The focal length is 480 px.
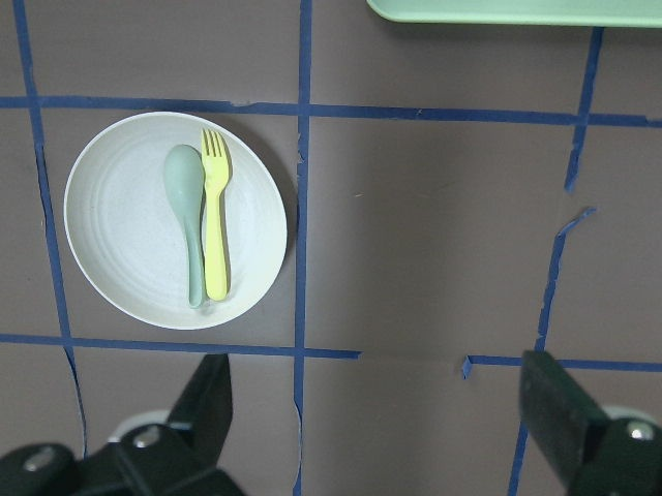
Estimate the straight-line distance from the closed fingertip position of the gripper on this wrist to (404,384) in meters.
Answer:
0.36

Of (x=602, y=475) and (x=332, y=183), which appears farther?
(x=332, y=183)

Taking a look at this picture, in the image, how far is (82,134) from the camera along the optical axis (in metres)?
0.43

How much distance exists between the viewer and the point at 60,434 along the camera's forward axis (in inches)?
20.81

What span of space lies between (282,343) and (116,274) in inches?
6.74

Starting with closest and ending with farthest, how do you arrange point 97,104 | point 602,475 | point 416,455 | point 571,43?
point 602,475
point 571,43
point 97,104
point 416,455

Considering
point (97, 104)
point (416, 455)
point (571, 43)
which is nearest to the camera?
point (571, 43)

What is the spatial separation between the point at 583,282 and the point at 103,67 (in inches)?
18.68

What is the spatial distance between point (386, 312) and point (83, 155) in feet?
1.00

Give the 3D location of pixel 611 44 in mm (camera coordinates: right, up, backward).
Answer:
(224, 165, -395)

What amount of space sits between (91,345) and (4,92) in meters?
0.25

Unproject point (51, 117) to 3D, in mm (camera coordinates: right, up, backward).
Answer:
(-256, 115, -429)

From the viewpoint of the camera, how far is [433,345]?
18.94 inches

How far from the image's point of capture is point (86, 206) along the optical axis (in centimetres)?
43.0

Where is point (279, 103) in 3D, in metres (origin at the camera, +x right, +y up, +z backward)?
(-0.052, 0.123, -0.419)

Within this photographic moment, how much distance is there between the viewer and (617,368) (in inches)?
18.97

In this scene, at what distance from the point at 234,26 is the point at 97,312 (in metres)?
0.30

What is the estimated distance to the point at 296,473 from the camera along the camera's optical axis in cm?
53.3

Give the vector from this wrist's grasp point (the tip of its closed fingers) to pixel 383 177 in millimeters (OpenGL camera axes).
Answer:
(28, 101, -275)

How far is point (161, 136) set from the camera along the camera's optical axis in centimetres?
41.9

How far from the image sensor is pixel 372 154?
0.43m

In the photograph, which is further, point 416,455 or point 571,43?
point 416,455

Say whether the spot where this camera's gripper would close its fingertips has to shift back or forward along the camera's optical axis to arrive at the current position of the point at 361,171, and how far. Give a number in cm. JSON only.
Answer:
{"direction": "forward", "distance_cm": 27.4}

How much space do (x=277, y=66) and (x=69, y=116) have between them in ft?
0.63

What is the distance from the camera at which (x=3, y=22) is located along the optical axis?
16.02 inches

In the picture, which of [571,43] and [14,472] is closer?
[14,472]

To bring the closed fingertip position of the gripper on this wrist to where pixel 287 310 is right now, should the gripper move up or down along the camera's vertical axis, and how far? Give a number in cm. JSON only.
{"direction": "down", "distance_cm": 2.5}
